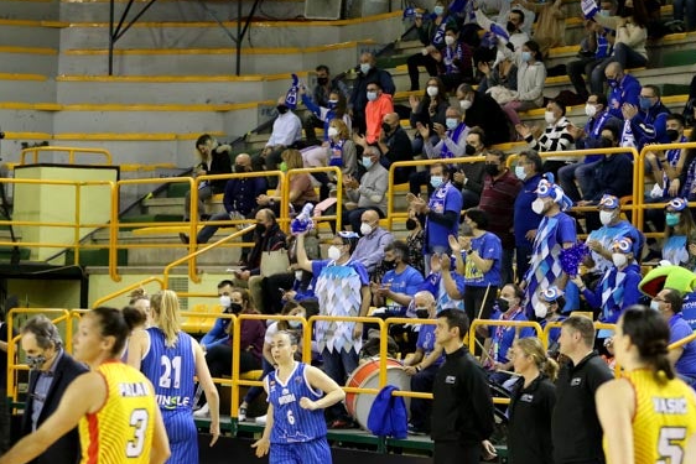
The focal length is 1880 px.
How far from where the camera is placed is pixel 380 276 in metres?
19.8

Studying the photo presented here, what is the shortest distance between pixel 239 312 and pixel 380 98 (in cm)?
571

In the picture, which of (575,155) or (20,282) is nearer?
(575,155)

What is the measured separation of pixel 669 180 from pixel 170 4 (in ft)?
57.6

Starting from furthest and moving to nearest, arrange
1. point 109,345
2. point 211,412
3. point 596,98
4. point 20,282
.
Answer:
point 20,282
point 596,98
point 211,412
point 109,345

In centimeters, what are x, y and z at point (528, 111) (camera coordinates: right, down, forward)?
(224, -149, 2331)

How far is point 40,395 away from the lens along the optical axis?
607 inches

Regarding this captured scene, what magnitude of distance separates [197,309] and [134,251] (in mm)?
3834

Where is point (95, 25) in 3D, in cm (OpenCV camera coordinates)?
(-443, -363, 3300)

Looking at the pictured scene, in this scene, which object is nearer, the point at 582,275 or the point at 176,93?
the point at 582,275

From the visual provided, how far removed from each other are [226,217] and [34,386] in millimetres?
7955

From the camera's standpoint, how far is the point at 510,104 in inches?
904

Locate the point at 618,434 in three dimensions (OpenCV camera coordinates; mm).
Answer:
(1062, 797, 7374)

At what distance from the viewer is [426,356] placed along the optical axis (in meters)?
16.4

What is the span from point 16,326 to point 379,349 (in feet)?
24.9

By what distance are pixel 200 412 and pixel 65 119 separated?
13.6 metres

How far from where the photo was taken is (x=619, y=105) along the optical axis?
1961 centimetres

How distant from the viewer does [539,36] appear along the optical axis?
24.8m

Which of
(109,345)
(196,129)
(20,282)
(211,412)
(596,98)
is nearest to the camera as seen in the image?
(109,345)

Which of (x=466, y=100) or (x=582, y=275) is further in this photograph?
(x=466, y=100)

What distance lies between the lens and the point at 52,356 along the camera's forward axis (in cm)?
1066

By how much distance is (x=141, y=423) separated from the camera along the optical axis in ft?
29.1

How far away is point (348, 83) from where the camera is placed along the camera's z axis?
2749 cm
